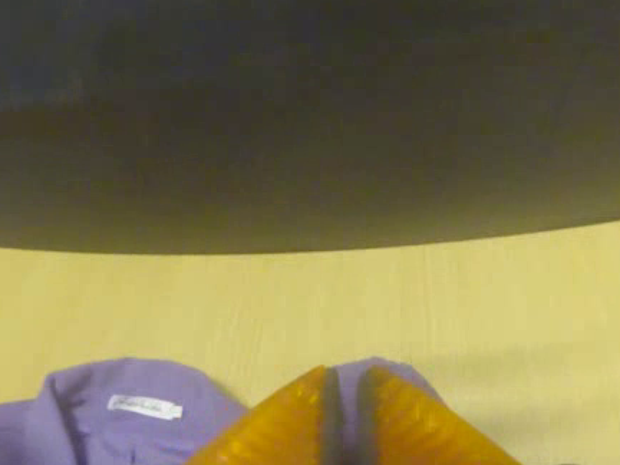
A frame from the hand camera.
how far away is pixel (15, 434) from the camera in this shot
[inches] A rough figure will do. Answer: It's 10 in away.
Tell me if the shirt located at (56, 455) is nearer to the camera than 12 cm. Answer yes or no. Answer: no
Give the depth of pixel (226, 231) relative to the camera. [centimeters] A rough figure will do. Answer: 37 cm, roughly.
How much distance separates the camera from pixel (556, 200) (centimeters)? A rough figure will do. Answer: Estimated at 30 cm.
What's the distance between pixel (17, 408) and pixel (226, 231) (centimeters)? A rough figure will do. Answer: Around 25 cm.
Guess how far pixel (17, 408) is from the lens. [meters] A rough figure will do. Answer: 0.29 m.
